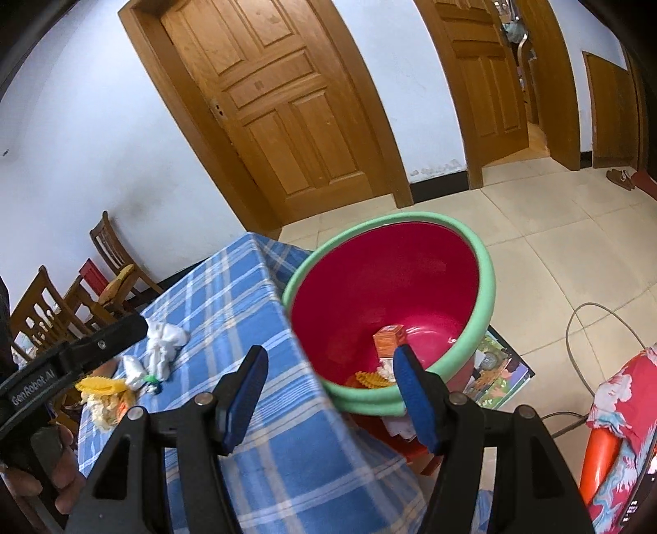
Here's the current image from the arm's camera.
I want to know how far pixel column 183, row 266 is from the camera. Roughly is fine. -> 170 centimetres
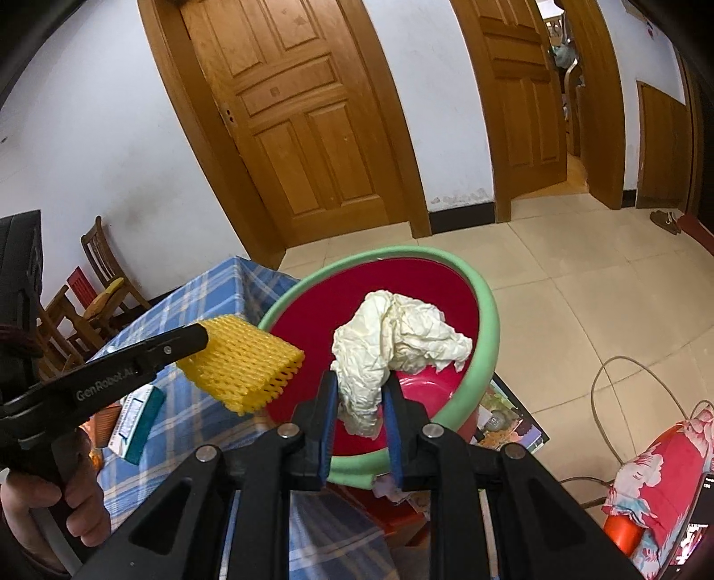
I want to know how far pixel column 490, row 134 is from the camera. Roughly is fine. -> 92 centimetres
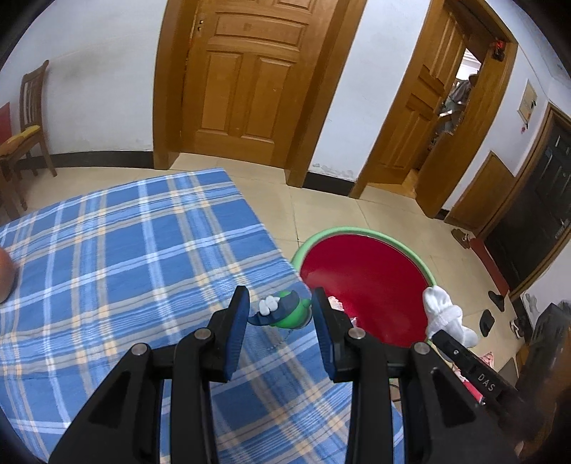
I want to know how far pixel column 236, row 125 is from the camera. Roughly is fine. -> 130 centimetres
